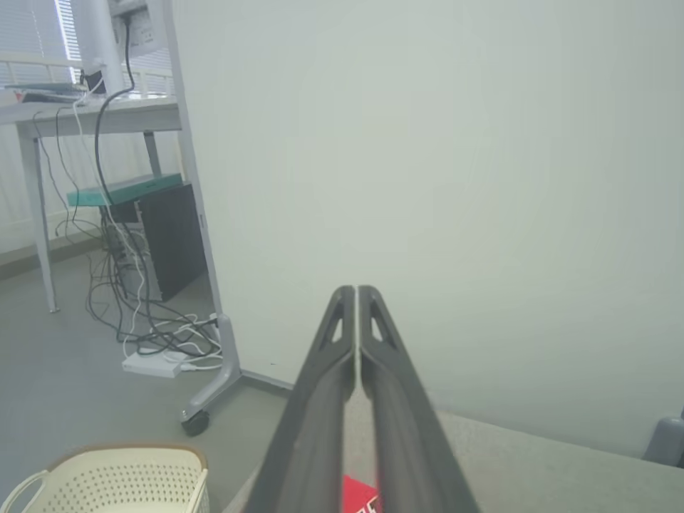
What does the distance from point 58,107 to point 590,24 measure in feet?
4.08

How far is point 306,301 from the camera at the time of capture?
0.77 metres

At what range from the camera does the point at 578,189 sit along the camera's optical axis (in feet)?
1.56

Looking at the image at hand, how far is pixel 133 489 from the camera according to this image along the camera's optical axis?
25.72 inches

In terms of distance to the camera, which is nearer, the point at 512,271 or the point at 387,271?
the point at 512,271

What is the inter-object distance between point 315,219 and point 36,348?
50.43 inches

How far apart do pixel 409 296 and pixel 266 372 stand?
0.48m

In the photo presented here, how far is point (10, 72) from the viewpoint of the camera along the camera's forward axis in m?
2.02

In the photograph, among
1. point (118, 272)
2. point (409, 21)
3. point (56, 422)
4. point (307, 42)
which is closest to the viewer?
point (409, 21)

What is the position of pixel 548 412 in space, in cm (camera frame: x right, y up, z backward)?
(37.7, -28.5, -59.7)

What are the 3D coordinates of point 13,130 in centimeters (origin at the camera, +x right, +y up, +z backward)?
(-185.7, 71.7, -201.2)

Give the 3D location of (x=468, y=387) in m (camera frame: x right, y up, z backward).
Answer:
(0.247, -0.256, -0.655)

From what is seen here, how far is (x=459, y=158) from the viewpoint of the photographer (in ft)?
1.76

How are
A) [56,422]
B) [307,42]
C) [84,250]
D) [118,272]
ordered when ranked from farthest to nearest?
[84,250] > [118,272] > [56,422] > [307,42]

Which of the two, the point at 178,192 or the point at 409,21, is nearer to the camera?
the point at 409,21

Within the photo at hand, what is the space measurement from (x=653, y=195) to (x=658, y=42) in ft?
0.61

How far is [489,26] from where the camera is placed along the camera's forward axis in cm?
46.7

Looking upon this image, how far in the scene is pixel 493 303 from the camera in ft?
1.91

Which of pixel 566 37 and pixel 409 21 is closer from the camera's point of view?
pixel 566 37

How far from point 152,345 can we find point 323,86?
1.04 m

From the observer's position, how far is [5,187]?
204.0 centimetres

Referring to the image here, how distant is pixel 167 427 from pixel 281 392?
0.959 ft

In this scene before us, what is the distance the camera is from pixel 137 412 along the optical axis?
93.8cm
